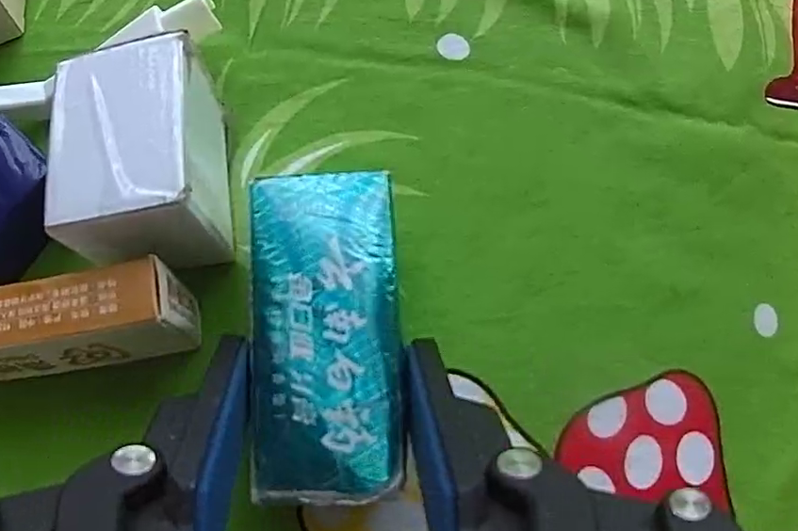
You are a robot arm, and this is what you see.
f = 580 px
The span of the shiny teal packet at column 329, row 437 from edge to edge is 2.9 centimeters.
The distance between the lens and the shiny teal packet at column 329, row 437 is 10.3 centimeters.
